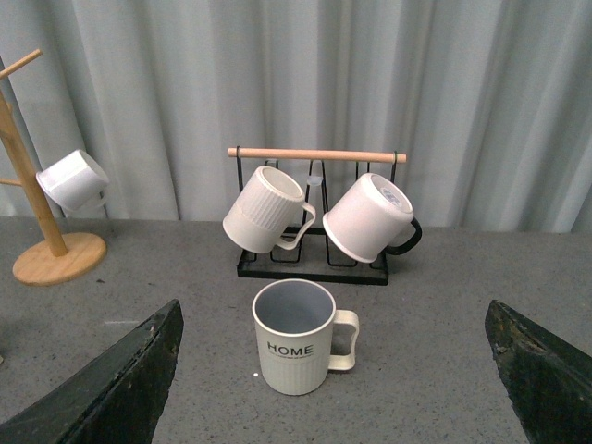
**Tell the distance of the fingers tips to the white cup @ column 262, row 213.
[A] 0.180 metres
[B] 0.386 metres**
[B] 0.386 metres

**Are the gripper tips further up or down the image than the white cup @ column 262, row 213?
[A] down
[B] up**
[A] down

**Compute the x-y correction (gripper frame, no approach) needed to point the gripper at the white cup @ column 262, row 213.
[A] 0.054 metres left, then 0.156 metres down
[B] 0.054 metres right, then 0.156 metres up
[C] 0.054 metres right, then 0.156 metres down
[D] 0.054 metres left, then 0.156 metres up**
[A] 0.054 metres left, then 0.156 metres down

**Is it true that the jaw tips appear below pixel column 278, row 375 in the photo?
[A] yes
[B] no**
[B] no

